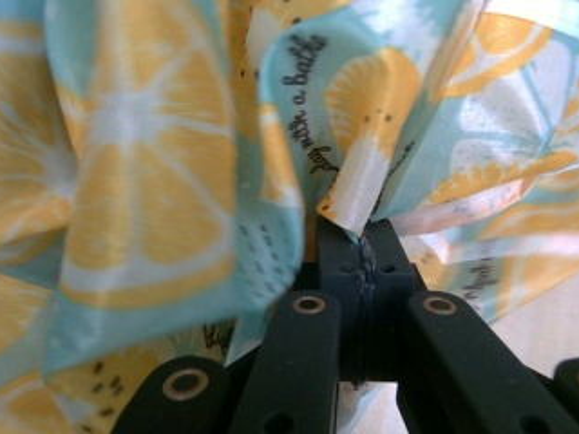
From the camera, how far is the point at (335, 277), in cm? Approx. 8.1 centimetres.
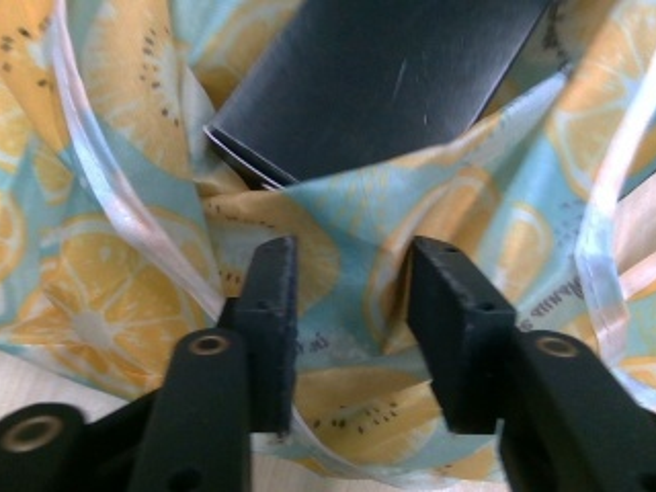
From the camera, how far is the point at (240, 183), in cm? Approx. 11.2 centimetres.
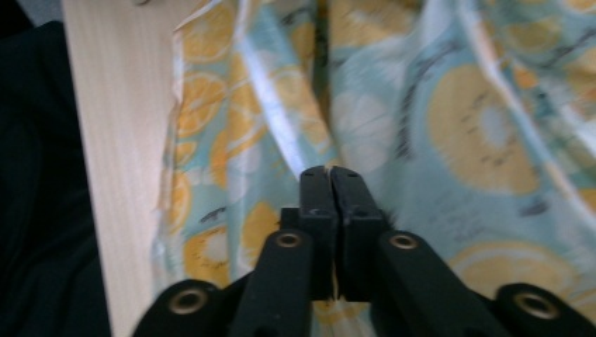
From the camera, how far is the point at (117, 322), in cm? Approx. 16.0 centimetres.
